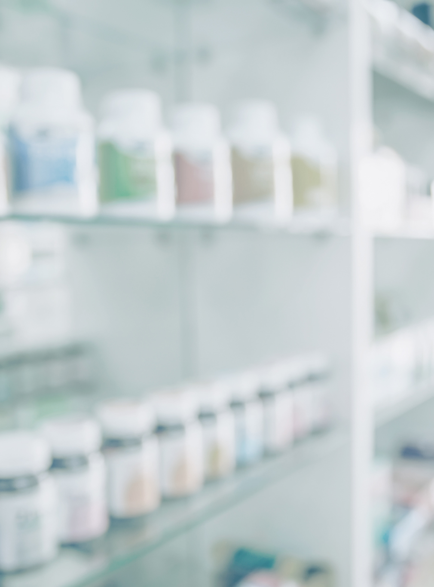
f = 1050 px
(1) What would you say the width of the bottle label @ x=42, y=161 is?
Solution: I'd put it at 54 mm.
(2) Please tell me how long the blurred product package @ x=51, y=146 is.
Solution: Somewhere around 121 mm.
(3) How far should the jaws open to grab the blurred product package @ x=51, y=146?
Solution: roughly 71 mm
(4) How long is the white bottle cap @ x=134, y=106 please?
Solution: close to 55 mm
